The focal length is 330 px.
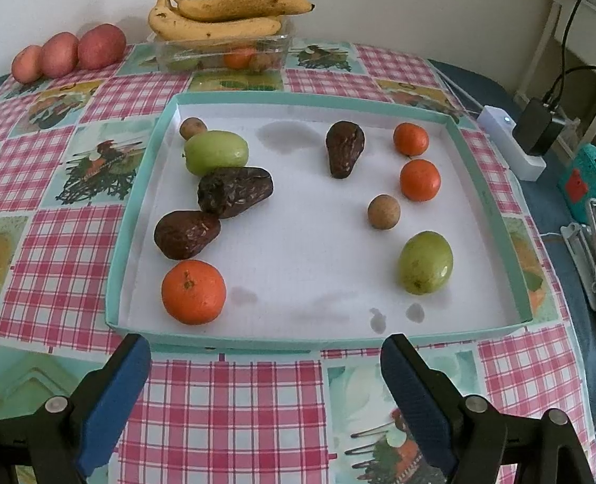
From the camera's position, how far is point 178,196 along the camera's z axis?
0.787ft

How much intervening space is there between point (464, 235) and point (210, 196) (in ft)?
0.684

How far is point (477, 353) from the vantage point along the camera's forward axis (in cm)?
20.2

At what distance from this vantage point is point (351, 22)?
0.445 meters

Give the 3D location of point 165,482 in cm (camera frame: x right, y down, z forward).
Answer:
(-7.0, 13.4, 13.2)

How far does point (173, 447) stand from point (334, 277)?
149 millimetres

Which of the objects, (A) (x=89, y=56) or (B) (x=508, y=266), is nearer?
(B) (x=508, y=266)

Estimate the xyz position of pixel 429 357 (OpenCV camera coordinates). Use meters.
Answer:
(0.091, 0.077, 0.197)

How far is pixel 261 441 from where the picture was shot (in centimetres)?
15.6

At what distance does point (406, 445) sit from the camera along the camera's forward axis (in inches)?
6.36

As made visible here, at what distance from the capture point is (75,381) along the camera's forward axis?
0.156m

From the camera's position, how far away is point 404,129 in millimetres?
282

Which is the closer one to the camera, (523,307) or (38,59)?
(523,307)

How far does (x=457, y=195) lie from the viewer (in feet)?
0.914

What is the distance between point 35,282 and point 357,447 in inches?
9.99

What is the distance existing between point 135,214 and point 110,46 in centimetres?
34.5

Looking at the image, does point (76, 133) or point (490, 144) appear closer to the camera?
point (76, 133)

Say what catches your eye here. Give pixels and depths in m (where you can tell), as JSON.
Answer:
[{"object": "clear box", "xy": [222, 51]}, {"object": "shallow teal tray", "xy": [138, 199], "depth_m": 0.211}, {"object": "power strip", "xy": [510, 144], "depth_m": 0.330}]
